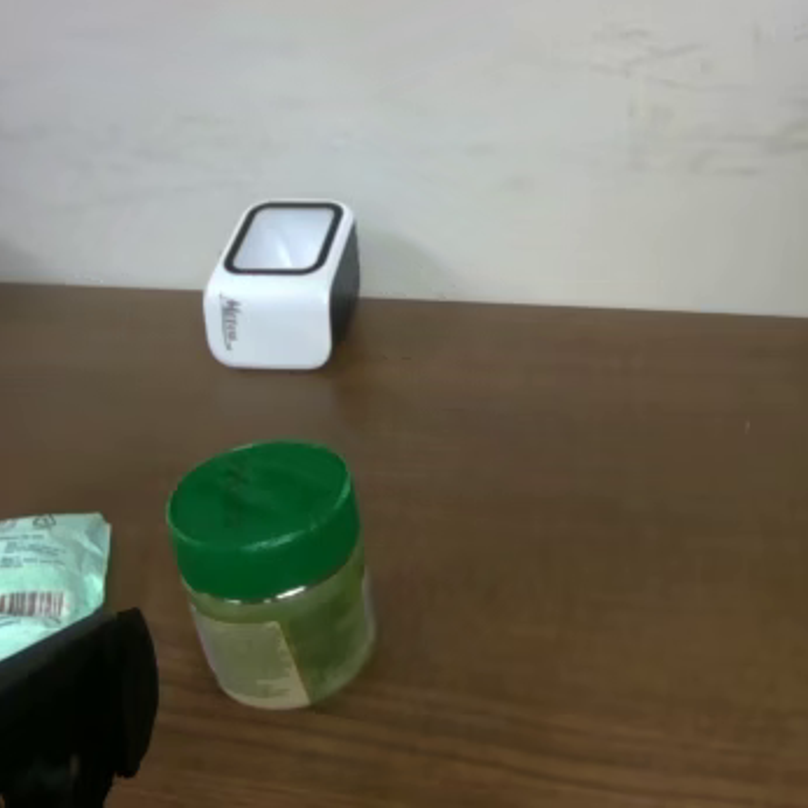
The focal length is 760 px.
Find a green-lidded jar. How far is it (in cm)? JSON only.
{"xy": [262, 512], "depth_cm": 26.2}
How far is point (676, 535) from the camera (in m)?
0.380
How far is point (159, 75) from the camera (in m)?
0.598
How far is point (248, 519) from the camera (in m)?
0.260
